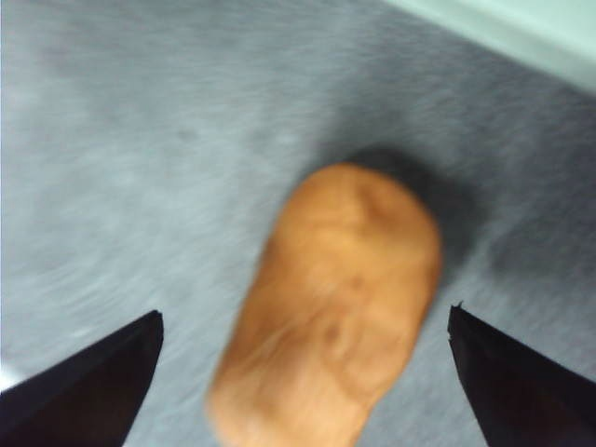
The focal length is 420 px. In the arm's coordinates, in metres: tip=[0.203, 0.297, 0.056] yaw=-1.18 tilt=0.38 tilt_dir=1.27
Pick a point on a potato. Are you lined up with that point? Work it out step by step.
Potato: at (338, 300)
Where the gripper would land: (308, 322)
Error right in the picture ≈ 0.011 m
Error up in the picture ≈ 0.012 m
Picture right, in the arm's axes = (cos(yaw), sin(yaw)) = (cos(-1.18), sin(-1.18)) = (0.381, -0.925)
Picture up, in the arm's axes = (-sin(yaw), cos(yaw)) = (0.925, 0.381)
Move = error right × picture right + error up × picture up = 0.011 × (0.381, -0.925) + 0.012 × (0.925, 0.381) = (0.015, -0.006) m
Target = tip + move = (0.203, 0.297) + (0.015, -0.006) = (0.218, 0.291) m
Length of the move = √(0.015² + (-0.006)²) = 0.016 m
Lined up (within 0.02 m)? 0.016 < 0.02, so yes
